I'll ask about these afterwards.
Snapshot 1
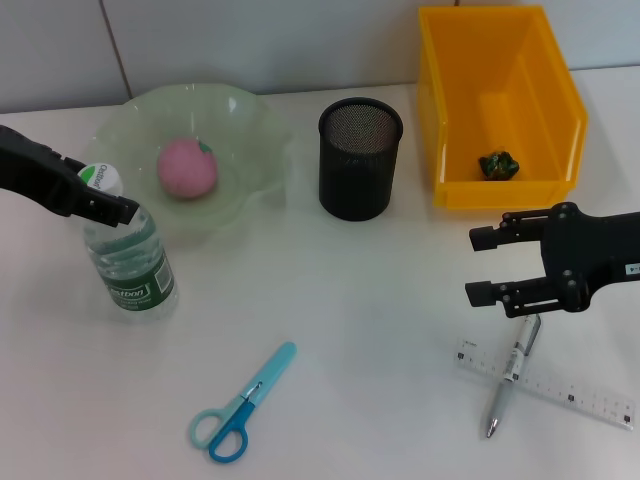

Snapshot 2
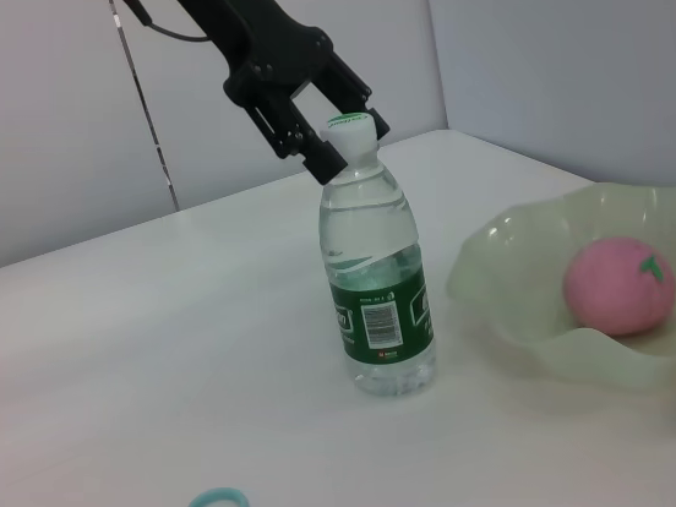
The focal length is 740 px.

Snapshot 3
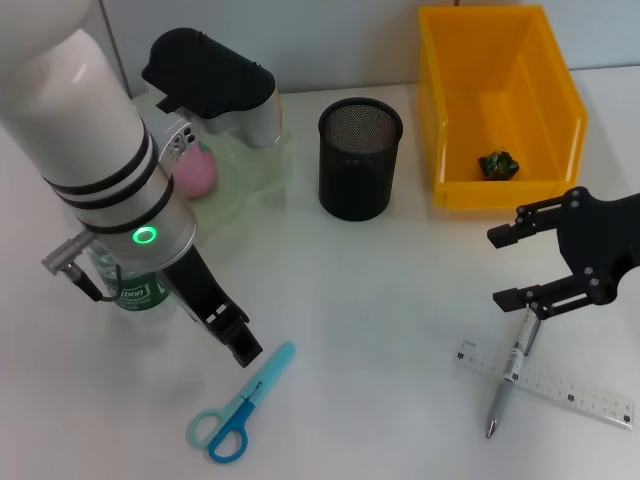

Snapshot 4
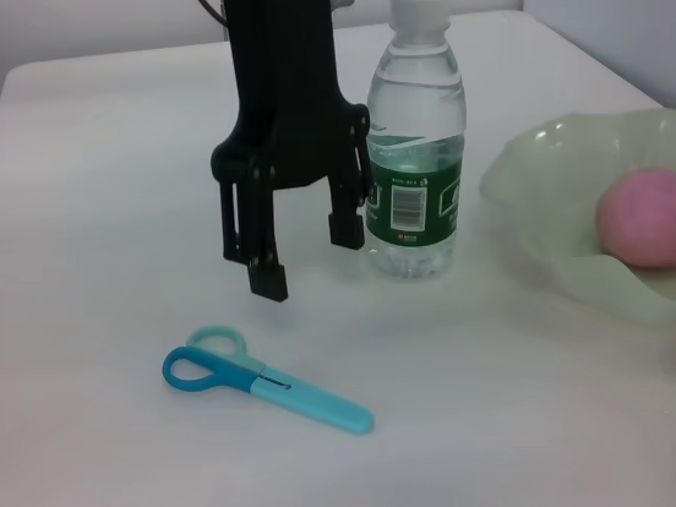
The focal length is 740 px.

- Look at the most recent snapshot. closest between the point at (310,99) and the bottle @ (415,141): the point at (310,99)
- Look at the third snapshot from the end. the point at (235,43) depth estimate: 0.41 metres
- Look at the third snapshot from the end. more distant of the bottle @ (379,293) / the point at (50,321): the point at (50,321)
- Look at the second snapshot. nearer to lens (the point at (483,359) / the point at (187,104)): the point at (483,359)
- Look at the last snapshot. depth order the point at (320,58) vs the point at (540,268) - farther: the point at (540,268)
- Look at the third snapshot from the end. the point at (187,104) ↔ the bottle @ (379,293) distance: 0.50 metres
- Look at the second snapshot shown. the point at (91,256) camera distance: 0.79 metres
